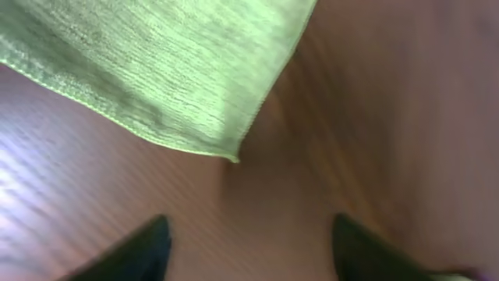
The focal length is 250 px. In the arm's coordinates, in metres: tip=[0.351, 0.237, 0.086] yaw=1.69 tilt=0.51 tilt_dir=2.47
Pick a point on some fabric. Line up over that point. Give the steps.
Fabric: pixel (170, 63)
Spot straight below the gripper: (199, 177)
Gap right in the image ≈ -0.020 m
Gap up in the image ≈ 0.078 m
Image right, in the arm's axes = (cos(yaw), sin(yaw)) = (cos(1.69), sin(1.69)) = (-0.119, 0.993)
Image up, in the arm's axes = (-sin(yaw), cos(yaw)) = (-0.993, -0.119)
Move = gap right × image right + gap up × image up = -0.020 × (-0.119, 0.993) + 0.078 × (-0.993, -0.119) = (-0.075, -0.029) m
New position = tip + move = (0.351, 0.237) + (-0.075, -0.029) = (0.276, 0.208) m
Length of the move = √((-0.075)² + (-0.029)²) = 0.080 m
Lined up before the move (within 0.02 m)? 0.080 ≥ 0.02, so no
